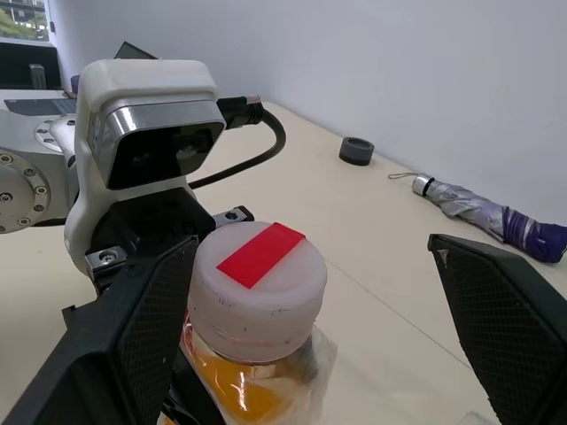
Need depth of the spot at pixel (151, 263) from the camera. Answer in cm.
The camera is 7.5 centimetres from the spot at pixel (151, 263).
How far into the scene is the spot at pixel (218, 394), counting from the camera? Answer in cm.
The spot at pixel (218, 394) sits about 10.4 centimetres away.
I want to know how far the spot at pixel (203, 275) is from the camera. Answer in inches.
It's 3.8 inches away.
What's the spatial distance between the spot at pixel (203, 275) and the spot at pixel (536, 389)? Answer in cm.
approx 7.7 centimetres
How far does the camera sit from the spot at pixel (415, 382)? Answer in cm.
Somewhere near 27.7 centimetres.
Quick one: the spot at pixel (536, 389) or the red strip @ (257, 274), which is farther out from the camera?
The red strip @ (257, 274) is the more distant one.
